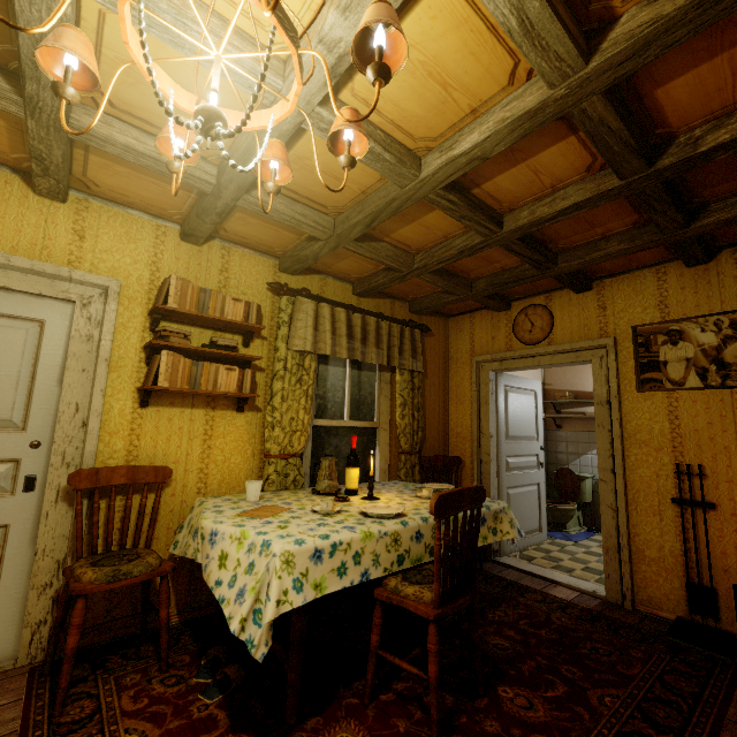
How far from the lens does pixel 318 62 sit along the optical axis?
4.66ft

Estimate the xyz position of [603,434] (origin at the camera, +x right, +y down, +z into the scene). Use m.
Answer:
(2.15, 0.60, 3.37)

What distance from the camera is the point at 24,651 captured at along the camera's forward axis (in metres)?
2.11

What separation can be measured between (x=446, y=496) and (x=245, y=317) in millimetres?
2014

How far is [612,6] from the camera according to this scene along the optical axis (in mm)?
1309

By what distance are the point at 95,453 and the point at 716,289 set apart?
15.3 ft

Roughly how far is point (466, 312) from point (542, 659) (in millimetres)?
3511

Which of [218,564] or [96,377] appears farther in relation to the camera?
[96,377]

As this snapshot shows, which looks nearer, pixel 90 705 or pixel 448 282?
pixel 90 705

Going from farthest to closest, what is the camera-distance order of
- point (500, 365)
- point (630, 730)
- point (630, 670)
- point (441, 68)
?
point (500, 365), point (630, 670), point (630, 730), point (441, 68)

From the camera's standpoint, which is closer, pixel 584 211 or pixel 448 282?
pixel 584 211

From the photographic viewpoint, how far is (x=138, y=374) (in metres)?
2.60

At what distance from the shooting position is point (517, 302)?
4203 millimetres

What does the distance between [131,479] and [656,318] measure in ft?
14.0

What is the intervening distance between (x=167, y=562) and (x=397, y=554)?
1389 mm

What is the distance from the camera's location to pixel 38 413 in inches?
90.0

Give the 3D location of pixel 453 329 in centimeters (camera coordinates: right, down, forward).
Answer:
(112, -51, 487)

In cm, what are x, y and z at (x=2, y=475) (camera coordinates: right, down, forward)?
(-215, 63, 216)

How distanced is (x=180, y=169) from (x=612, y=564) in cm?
413

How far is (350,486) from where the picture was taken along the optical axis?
2.91 m

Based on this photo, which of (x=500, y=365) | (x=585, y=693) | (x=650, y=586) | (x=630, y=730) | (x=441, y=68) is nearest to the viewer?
(x=441, y=68)

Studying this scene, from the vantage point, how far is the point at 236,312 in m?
2.86

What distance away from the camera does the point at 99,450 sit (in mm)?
2422
